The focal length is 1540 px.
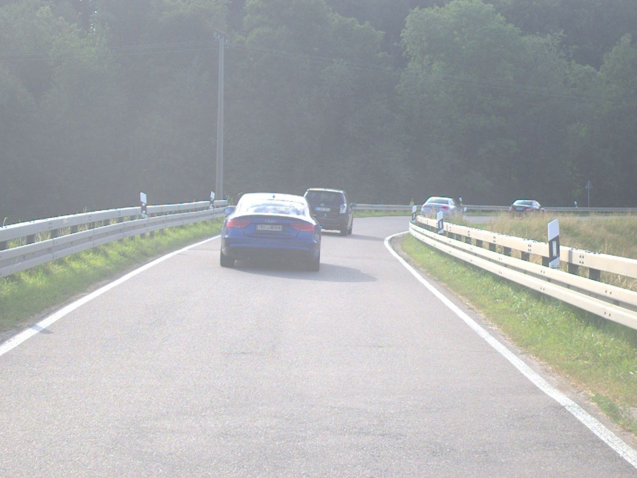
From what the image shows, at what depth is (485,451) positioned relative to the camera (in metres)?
8.75

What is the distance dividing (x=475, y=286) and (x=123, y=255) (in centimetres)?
654

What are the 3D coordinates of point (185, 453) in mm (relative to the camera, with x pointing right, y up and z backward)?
(-736, -1179, -8511)

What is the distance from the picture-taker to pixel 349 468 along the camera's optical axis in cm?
807

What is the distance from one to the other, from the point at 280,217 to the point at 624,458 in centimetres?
1822

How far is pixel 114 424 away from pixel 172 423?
1.26 feet

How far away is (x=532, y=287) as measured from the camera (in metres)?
20.7

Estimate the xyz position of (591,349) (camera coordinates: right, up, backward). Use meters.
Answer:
(2.49, -1.00, -13.99)

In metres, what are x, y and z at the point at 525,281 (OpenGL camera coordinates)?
(2.93, -0.60, -21.80)

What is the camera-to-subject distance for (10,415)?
968 centimetres

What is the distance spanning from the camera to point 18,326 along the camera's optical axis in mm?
15251

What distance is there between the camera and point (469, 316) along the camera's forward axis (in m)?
17.9

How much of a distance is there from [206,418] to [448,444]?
168 centimetres

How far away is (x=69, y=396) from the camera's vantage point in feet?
34.6

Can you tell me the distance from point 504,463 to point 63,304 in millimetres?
9877

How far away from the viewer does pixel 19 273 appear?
60.7 ft

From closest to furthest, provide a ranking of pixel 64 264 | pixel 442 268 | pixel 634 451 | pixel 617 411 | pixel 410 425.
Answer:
pixel 634 451 < pixel 410 425 < pixel 617 411 < pixel 64 264 < pixel 442 268

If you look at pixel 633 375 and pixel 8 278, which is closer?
pixel 633 375

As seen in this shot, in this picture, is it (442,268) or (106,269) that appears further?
(442,268)

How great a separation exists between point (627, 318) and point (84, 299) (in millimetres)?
6481

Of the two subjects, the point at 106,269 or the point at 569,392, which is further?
the point at 106,269

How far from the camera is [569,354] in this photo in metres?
13.7

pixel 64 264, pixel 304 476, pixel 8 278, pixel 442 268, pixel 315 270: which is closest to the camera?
pixel 304 476
